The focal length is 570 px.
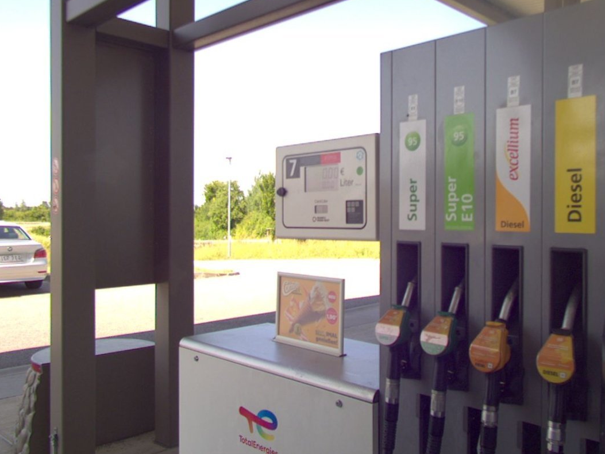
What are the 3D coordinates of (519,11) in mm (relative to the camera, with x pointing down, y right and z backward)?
(-506, 525, -1371)

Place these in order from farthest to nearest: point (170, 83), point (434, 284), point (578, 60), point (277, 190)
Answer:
point (434, 284) → point (170, 83) → point (277, 190) → point (578, 60)

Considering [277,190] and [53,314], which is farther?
[53,314]

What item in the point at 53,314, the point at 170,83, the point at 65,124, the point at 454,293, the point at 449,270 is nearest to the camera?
the point at 65,124

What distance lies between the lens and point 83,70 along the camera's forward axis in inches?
131

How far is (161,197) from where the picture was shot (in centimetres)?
385

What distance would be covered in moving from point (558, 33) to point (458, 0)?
40 centimetres

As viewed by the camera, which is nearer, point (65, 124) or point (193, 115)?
point (65, 124)

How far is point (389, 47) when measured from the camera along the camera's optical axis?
166 cm

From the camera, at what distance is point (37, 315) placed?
962 cm

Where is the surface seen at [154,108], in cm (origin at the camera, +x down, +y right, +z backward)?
(-78, -99, -386)

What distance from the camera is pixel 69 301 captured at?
36.6ft

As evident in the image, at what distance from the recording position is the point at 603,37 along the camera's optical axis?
1.25 m

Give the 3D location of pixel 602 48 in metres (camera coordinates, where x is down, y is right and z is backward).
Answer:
(-0.38, 0.66, -1.24)

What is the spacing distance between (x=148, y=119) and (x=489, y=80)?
2.79 metres

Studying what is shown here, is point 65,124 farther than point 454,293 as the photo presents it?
No

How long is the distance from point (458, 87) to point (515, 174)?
39 cm

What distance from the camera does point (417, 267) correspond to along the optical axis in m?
19.5

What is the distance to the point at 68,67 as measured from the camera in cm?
329

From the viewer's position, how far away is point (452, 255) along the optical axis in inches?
956

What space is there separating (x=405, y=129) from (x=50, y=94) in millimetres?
2350

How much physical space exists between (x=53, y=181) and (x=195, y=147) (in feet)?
3.16

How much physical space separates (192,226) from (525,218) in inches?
110
